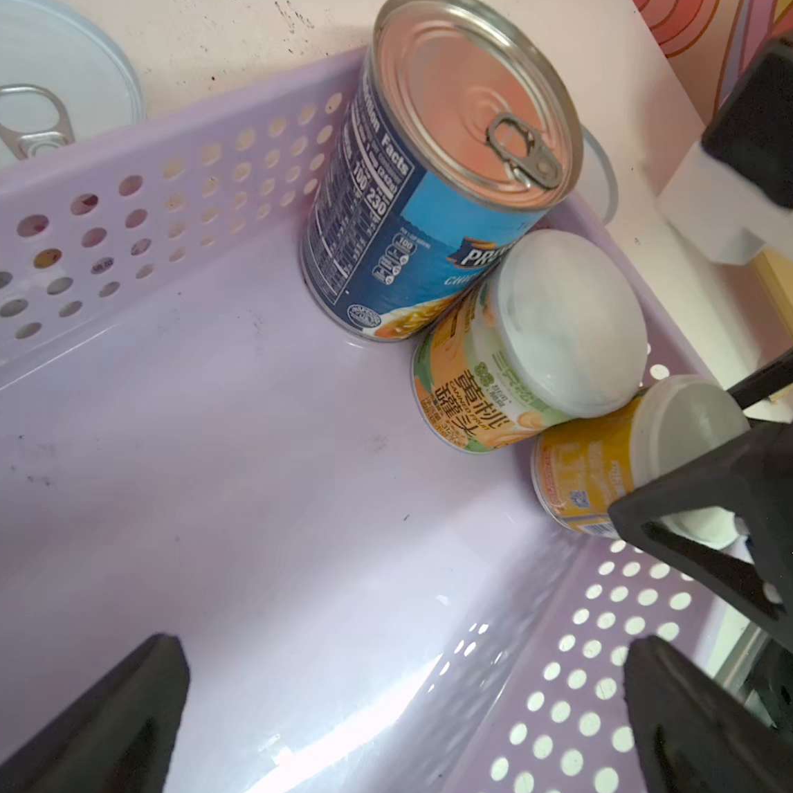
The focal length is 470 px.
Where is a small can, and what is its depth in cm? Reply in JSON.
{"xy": [459, 142], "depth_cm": 15.3}
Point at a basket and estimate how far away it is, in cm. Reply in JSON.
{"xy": [71, 439], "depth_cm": 17.6}
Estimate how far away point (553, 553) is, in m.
0.255
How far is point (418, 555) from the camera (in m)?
0.222
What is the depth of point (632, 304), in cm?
20.1
